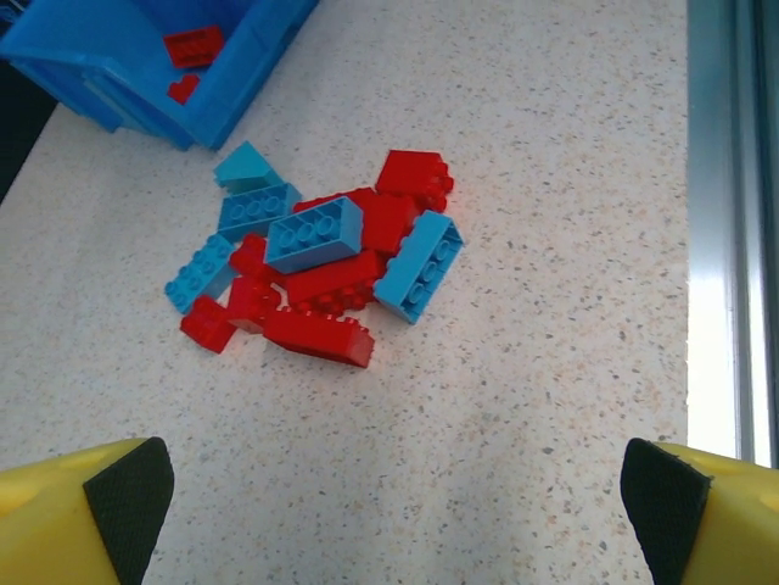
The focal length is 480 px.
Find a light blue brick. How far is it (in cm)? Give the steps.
Location: (207, 274)
Edge pixels: (177, 307), (233, 246)
Size in the image = √((233 - 177)² + (307 - 246)²) = 83 px
Real size ≈ 6.2 cm
Depth = focal length × real size / size in the image = 480 × 6.2 / 83 = 35.9 cm
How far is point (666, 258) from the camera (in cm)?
26.1
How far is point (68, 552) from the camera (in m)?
0.07
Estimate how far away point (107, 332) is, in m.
0.40
